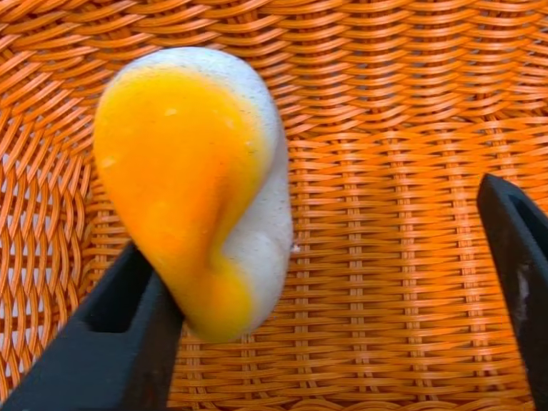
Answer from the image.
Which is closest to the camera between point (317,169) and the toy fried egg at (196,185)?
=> The toy fried egg at (196,185) is nearer the lens.
